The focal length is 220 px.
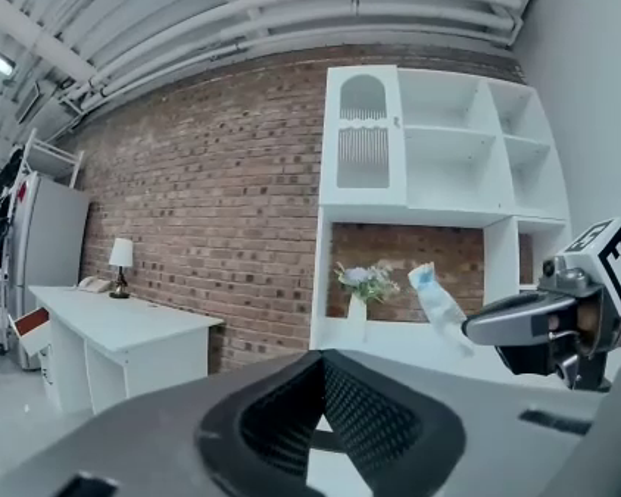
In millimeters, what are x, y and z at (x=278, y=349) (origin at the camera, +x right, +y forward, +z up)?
(-161, 1070, -510)

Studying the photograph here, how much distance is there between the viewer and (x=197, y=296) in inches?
47.08

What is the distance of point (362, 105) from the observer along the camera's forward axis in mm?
778

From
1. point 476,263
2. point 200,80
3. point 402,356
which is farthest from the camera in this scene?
point 200,80

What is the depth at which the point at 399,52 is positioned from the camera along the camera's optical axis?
3.678 feet

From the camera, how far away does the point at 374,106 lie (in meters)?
0.768

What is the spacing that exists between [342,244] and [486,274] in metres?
0.672

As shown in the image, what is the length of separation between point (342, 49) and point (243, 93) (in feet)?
2.465

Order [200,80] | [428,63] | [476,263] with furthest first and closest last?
[200,80] > [428,63] > [476,263]

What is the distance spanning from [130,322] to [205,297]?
0.426 meters

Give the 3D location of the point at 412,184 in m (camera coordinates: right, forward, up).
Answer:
(0.472, 0.948, 0.296)

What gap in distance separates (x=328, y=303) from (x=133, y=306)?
1119mm

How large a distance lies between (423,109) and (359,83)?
41.2cm

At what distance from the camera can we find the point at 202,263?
3.975 ft

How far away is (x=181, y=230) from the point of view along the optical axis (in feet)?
4.175

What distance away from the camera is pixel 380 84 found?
0.769 metres

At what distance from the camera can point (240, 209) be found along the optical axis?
1.198m

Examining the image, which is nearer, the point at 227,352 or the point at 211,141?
the point at 227,352

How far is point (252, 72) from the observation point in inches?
52.27

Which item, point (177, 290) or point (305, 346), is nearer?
point (305, 346)

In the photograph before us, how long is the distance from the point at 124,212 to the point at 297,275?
146.6 cm

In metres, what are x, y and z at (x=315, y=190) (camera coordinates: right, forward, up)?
(0.026, 1.121, 0.300)

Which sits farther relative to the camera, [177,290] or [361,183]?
[177,290]
